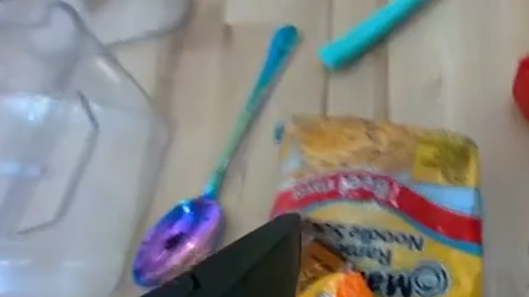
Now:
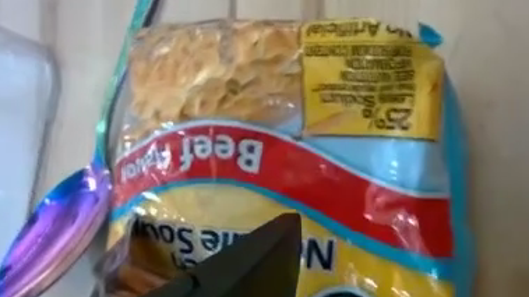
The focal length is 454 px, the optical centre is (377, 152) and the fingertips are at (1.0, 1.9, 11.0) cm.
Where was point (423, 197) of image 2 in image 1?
[472, 217]
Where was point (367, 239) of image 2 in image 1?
[441, 236]
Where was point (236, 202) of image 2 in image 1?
[372, 213]
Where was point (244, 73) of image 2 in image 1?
[384, 147]
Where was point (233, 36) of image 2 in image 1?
[375, 128]
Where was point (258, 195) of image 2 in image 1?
[385, 210]
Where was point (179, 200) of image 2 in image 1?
[336, 210]
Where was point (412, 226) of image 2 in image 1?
[465, 231]
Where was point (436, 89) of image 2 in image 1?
[478, 167]
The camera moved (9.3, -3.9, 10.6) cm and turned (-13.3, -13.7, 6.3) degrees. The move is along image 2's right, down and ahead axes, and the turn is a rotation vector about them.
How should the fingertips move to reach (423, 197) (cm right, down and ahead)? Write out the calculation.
Match in image 1: (472, 217)
Lens distortion: small
With the camera's turn undone = (472, 217) rotated by (13.3, 13.7, -6.3) degrees = (595, 94)
Shift in x = 595 - 423 = 172 px
Pixels from centre = 595 - 377 = 218 px
Depth = (focal length * move right - pixels from centre * move ahead) / shift = (454 * 9.3 - 218 * 10.6) / 172 = (4222.2 - 2310.8) / 172 = 1911.4 / 172 = 11.1 cm
Right of the camera = (x - centre x) * depth / focal length = (423 - 377) * 11.1 / 454 = 1.1 cm
Down from the camera = (y - centre y) * depth / focal length = (197 - 152) * 11.1 / 454 = 1.1 cm
From the fingertips = (right, down, depth) - fingertips = (1.1, 1.1, 11.1) - (1.0, 1.9, 11.0) = (0.1, -0.8, 0.1) cm
Between the fingers? yes
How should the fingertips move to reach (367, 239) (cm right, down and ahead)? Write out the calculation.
Match in image 1: (441, 236)
Lens distortion: small
With the camera's turn undone = (441, 236) rotated by (13.3, 13.7, -6.3) degrees = (560, 117)
Shift in x = 560 - 367 = 193 px
Pixels from centre = 560 - 377 = 183 px
Depth = (focal length * move right - pixels from centre * move ahead) / shift = (454 * 9.3 - 183 * 10.6) / 193 = (4222.2 - 1939.8) / 193 = 2282.4 / 193 = 11.8 cm
Right of the camera = (x - centre x) * depth / focal length = (367 - 377) * 11.8 / 454 = -0.3 cm
Down from the camera = (y - centre y) * depth / focal length = (239 - 152) * 11.8 / 454 = 2.3 cm
From the fingertips = (right, down, depth) - fingertips = (-0.3, 2.3, 11.8) - (1.0, 1.9, 11.0) = (-1.3, 0.4, 0.8) cm
Between the fingers? maybe
